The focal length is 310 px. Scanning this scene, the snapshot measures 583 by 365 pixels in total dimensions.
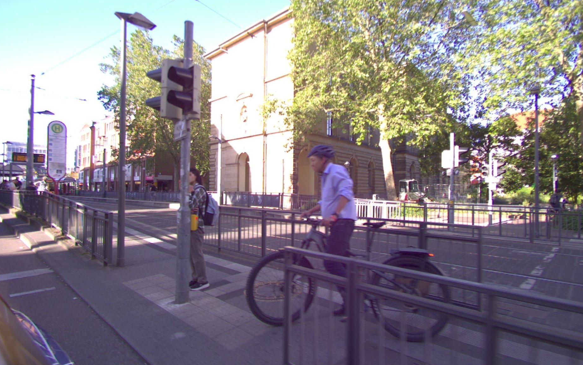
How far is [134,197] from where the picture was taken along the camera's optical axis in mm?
33492

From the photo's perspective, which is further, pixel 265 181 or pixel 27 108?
pixel 265 181

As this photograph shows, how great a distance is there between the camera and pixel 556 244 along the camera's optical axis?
881 centimetres

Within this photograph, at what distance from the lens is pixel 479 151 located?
28.3 metres

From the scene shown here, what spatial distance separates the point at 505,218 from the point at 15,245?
42.6 ft

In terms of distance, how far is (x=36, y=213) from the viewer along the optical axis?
437 inches

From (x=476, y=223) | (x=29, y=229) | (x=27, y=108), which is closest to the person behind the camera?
(x=476, y=223)

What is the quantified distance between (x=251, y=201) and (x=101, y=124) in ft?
221

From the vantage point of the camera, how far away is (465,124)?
2214 cm

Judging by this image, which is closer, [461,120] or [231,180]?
[461,120]

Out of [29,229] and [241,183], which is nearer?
[29,229]

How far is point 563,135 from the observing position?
25.1 m

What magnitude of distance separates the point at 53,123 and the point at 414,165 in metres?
40.1

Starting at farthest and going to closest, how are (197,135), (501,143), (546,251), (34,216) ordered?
1. (197,135)
2. (501,143)
3. (34,216)
4. (546,251)

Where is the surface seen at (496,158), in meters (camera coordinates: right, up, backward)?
(14.41, 1.65, -22.11)

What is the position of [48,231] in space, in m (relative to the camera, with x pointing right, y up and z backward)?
(-6.65, -1.29, -8.59)

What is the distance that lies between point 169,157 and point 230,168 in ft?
68.6

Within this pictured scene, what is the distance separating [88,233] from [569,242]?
13.8 m

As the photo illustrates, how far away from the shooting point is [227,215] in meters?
16.8

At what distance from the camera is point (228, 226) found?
1187cm

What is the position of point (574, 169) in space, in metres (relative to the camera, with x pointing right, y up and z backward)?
(22.08, 0.96, -24.64)

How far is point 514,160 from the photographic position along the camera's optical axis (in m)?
22.5

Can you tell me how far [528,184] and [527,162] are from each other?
6166mm
